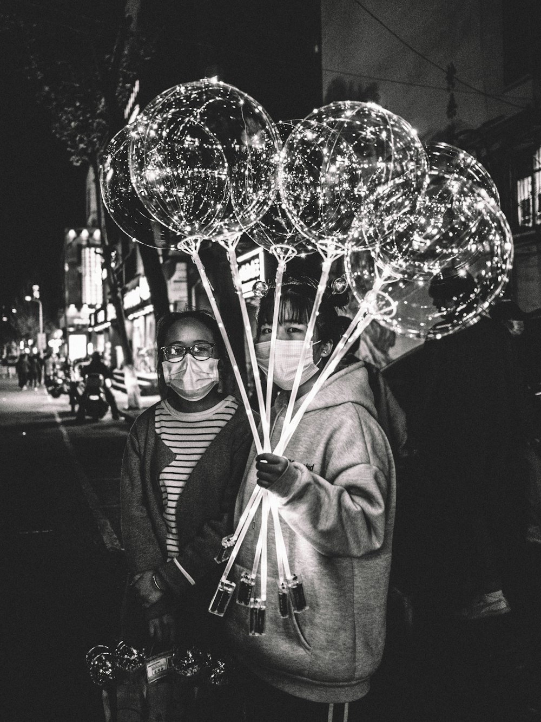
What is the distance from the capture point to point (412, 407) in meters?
4.14

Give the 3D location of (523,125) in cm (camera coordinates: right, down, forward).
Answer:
(390, -362, 899)

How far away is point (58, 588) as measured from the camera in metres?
5.20

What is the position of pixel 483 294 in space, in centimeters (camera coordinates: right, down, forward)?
(85, -26, 233)

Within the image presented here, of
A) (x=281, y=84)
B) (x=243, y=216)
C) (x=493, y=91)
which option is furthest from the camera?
(x=281, y=84)

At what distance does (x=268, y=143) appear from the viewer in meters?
2.36

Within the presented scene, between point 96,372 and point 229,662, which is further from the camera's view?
point 96,372

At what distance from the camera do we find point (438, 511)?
3777 mm

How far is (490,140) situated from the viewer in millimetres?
9531

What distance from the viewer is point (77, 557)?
5.98 metres

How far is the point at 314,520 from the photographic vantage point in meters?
1.80

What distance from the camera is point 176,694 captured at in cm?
223

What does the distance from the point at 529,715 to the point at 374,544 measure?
2.11 meters

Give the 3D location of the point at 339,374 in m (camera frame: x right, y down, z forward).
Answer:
(0.25, 0.05, 2.13)

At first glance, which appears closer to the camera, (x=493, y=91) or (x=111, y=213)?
(x=111, y=213)

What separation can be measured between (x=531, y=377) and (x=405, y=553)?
2709mm

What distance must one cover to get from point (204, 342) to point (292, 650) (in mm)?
1308

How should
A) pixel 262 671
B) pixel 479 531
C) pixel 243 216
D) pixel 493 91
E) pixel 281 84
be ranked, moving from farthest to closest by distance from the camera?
pixel 281 84
pixel 493 91
pixel 479 531
pixel 243 216
pixel 262 671

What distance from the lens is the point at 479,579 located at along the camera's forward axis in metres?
3.57

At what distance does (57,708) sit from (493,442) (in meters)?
3.04

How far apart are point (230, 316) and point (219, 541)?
6.58 metres

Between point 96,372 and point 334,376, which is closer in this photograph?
point 334,376

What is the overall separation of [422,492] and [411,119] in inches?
392
